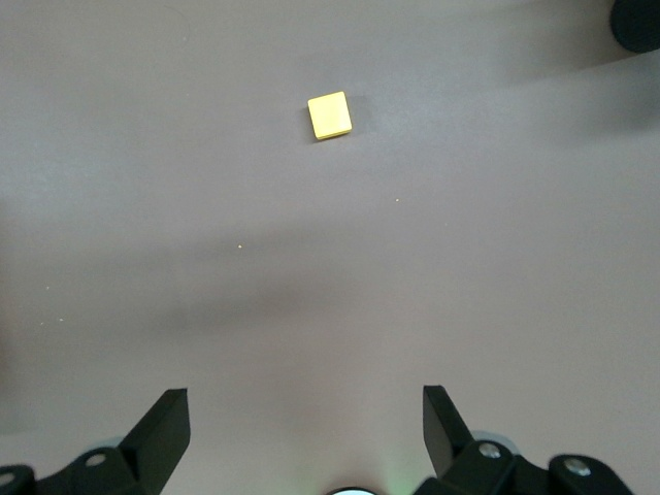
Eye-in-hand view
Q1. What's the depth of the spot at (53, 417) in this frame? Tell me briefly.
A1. 0.664 meters, roughly.

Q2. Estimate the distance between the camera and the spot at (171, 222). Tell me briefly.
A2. Roughly 0.597 meters.

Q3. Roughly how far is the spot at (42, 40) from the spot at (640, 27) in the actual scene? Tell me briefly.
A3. That's roughly 0.792 meters.

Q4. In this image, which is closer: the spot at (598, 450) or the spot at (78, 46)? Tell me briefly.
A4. The spot at (78, 46), I think.

